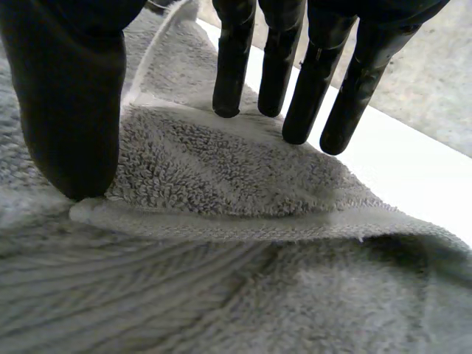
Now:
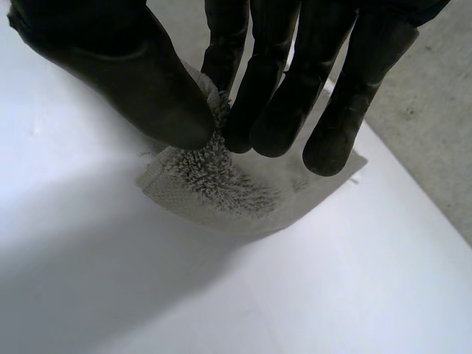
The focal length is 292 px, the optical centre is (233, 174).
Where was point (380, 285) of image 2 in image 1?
out of view
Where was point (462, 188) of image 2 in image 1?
out of view
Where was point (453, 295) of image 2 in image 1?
out of view
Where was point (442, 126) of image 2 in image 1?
[433, 64]
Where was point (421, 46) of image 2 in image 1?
out of view
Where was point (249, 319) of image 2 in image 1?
out of view
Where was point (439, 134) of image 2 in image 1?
[433, 74]
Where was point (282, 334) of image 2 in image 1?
out of view
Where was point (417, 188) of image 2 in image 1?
[434, 142]
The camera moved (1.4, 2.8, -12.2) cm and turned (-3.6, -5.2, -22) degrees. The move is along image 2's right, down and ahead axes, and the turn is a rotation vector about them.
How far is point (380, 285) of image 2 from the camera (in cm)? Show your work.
Match in image 1: out of view, so can't triangulate
Depth ≈ 28.2 cm
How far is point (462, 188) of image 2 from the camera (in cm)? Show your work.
Match in image 1: out of view, so can't triangulate
Depth ≈ 54.4 cm
